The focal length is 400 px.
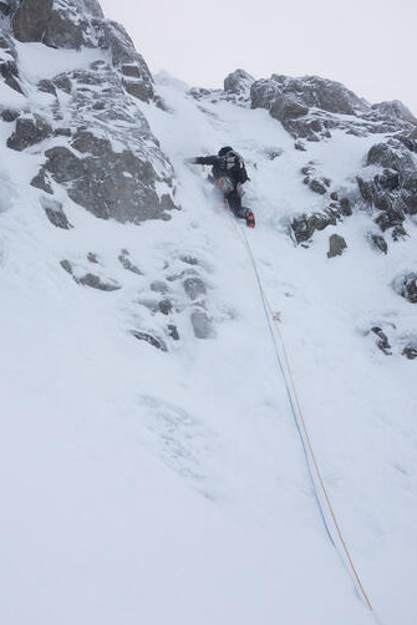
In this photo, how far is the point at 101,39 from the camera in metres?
16.7

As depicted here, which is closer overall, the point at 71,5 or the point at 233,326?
the point at 233,326

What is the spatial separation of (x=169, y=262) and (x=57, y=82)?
9011mm

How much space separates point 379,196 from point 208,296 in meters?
9.34

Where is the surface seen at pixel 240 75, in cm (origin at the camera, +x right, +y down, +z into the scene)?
(230, -1700, 2760)

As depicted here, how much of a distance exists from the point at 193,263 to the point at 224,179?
5.12 metres

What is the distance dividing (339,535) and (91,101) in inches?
554

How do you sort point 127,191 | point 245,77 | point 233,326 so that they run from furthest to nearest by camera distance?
point 245,77
point 127,191
point 233,326

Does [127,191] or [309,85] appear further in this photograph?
[309,85]

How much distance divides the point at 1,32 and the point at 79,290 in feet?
37.2

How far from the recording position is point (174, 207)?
1249cm

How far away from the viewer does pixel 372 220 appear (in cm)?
1478

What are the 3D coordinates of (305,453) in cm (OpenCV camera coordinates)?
(153, 222, 667)

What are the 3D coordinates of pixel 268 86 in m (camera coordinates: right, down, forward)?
(3.60, -13.71, 23.48)

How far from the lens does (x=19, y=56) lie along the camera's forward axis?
1339cm

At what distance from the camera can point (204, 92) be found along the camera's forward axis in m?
28.0

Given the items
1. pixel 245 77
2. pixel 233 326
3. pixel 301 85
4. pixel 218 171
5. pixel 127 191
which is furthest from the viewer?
pixel 245 77

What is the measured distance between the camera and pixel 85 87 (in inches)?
551

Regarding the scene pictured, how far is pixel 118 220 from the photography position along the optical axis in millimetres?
10883

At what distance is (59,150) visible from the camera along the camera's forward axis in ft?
34.9

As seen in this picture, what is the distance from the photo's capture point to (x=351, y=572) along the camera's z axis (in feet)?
16.7

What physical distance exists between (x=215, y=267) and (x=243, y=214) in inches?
170
